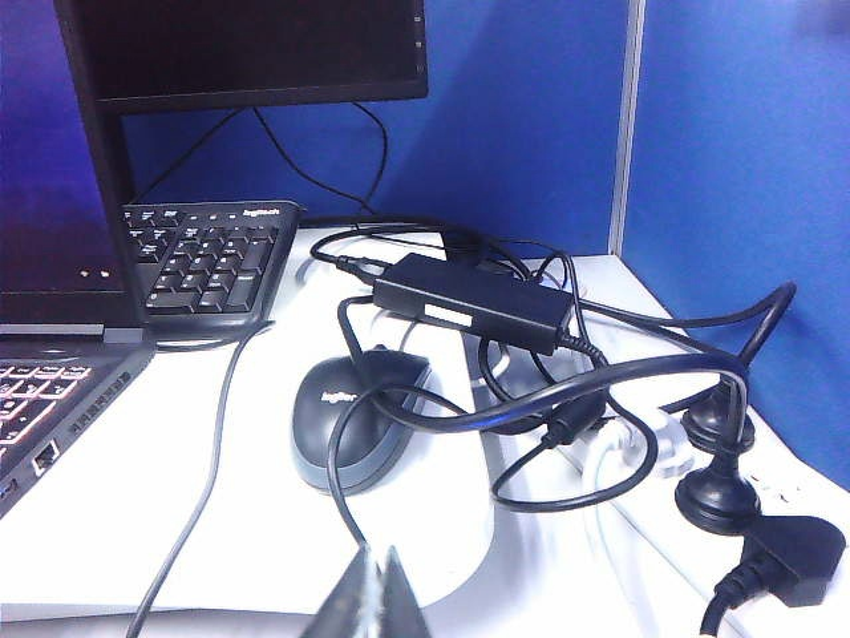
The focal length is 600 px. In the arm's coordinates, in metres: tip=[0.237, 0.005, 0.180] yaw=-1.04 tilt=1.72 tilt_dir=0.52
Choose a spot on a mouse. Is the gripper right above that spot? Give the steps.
Mouse: pixel (352, 420)
Where the gripper would land: below the picture
Offset right in the picture ≈ -0.033 m
Offset up in the picture ≈ 0.156 m
Picture right, in the arm's axes = (cos(yaw), sin(yaw)) = (cos(-1.04), sin(-1.04)) = (0.506, -0.862)
Picture up, in the arm's axes = (-sin(yaw), cos(yaw)) = (0.862, 0.506)
Move = offset right × picture right + offset up × picture up = -0.033 × (0.506, -0.862) + 0.156 × (0.862, 0.506) = (0.118, 0.107) m
Target = tip + move = (0.237, 0.005) + (0.118, 0.107) = (0.355, 0.112) m
Distance to move = √(0.118² + 0.107²) = 0.159 m
Lined up (within 0.02 m)? 0.159 ≥ 0.02, so no
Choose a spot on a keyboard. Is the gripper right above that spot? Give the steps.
Keyboard: pixel (213, 253)
Where the gripper would land: below the picture
Offset right in the picture ≈ -0.168 m
Offset up in the picture ≈ 0.364 m
Picture right, in the arm's axes = (cos(yaw), sin(yaw)) = (cos(-1.04), sin(-1.04)) = (0.506, -0.862)
Picture up, in the arm's axes = (-sin(yaw), cos(yaw)) = (0.862, 0.506)
Move = offset right × picture right + offset up × picture up = -0.168 × (0.506, -0.862) + 0.364 × (0.862, 0.506) = (0.229, 0.329) m
Target = tip + move = (0.237, 0.005) + (0.229, 0.329) = (0.466, 0.334) m
Distance to move = √(0.229² + 0.329²) = 0.401 m
Lined up (within 0.02 m)? 0.401 ≥ 0.02, so no
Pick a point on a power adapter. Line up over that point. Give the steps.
Power adapter: pixel (470, 303)
Where the gripper would land: below the picture
Offset right in the picture ≈ 0.024 m
Offset up in the picture ≈ 0.294 m
Picture right, in the arm's axes = (cos(yaw), sin(yaw)) = (cos(-1.04), sin(-1.04)) = (0.506, -0.862)
Picture up, in the arm's axes = (-sin(yaw), cos(yaw)) = (0.862, 0.506)
Move = offset right × picture right + offset up × picture up = 0.024 × (0.506, -0.862) + 0.294 × (0.862, 0.506) = (0.266, 0.128) m
Target = tip + move = (0.237, 0.005) + (0.266, 0.128) = (0.503, 0.133) m
Distance to move = √(0.266² + 0.128²) = 0.295 m
Lined up before moving (within 0.02 m)? 0.295 ≥ 0.02, so no
